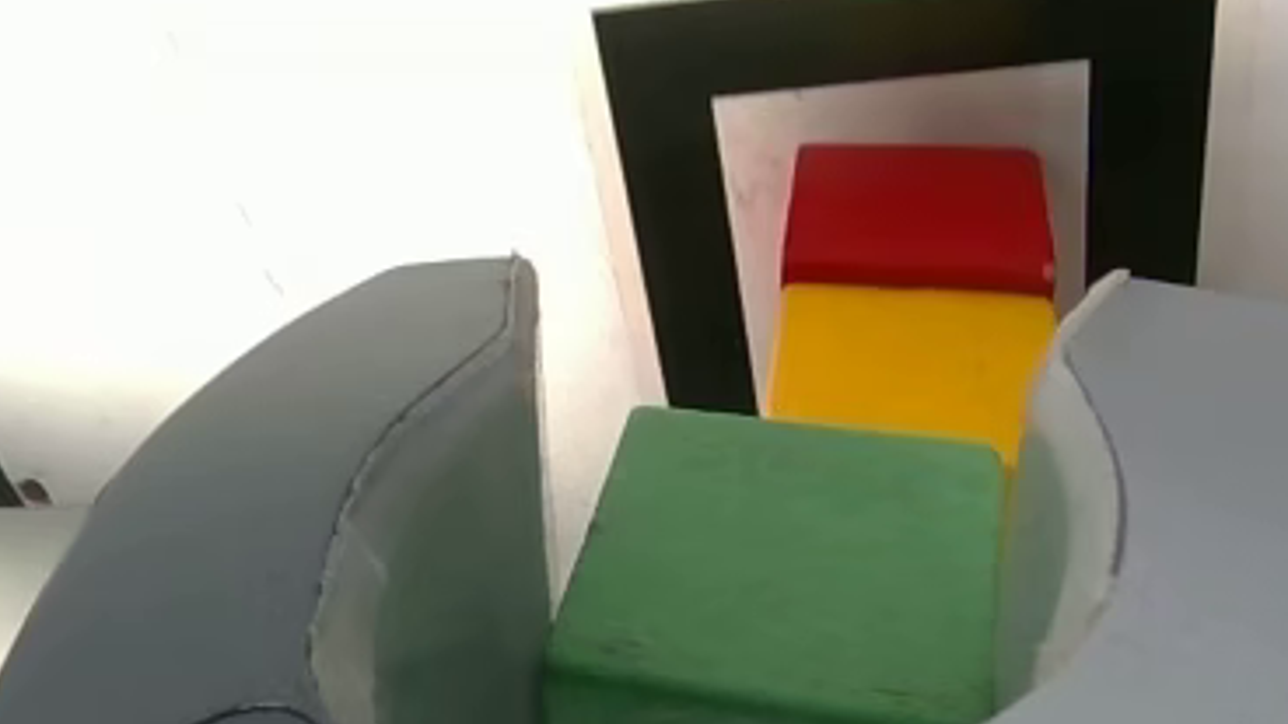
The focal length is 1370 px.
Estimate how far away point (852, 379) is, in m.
0.190
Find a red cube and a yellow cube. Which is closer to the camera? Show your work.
Red cube: at (897, 218), depth ≈ 21.4 cm
Yellow cube: at (918, 362), depth ≈ 19.1 cm
Comparison: 19.1 < 21.4
Answer: yellow cube
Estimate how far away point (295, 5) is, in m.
0.243
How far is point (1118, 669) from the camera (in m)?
0.067
